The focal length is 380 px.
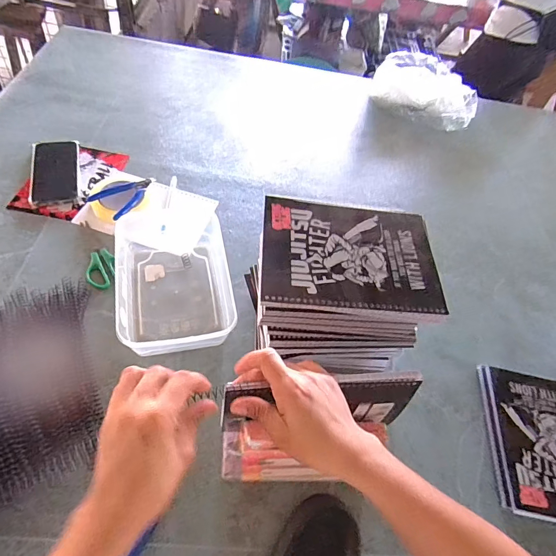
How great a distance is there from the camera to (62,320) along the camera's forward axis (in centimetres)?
52.8

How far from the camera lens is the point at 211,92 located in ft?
3.269

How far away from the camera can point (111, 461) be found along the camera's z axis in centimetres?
26.4

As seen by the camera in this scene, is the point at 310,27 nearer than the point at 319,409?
No

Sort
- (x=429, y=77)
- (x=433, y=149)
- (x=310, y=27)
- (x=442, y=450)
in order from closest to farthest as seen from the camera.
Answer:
1. (x=442, y=450)
2. (x=433, y=149)
3. (x=429, y=77)
4. (x=310, y=27)

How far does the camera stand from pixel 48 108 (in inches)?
33.03

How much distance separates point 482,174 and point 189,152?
70.5 centimetres

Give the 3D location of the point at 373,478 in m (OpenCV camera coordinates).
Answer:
(0.075, 0.157, 0.296)

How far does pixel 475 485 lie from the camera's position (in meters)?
0.499

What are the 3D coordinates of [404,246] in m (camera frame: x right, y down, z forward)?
(0.148, -0.037, 0.440)

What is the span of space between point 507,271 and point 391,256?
0.461m

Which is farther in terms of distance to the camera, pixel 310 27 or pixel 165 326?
pixel 310 27

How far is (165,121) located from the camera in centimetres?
87.6

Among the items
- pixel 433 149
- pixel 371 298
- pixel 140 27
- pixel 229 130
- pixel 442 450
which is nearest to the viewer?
pixel 371 298

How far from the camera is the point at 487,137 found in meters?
1.031

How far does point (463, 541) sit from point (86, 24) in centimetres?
282.6

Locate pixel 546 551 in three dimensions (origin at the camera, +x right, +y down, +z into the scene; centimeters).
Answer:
(33.1, 33.7, 46.5)

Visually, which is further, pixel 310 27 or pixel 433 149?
pixel 310 27

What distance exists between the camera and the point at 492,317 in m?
0.685

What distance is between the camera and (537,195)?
86.5 cm

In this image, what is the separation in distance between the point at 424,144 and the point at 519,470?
2.690 feet

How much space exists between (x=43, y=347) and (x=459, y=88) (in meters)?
1.216

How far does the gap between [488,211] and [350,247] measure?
55.2cm
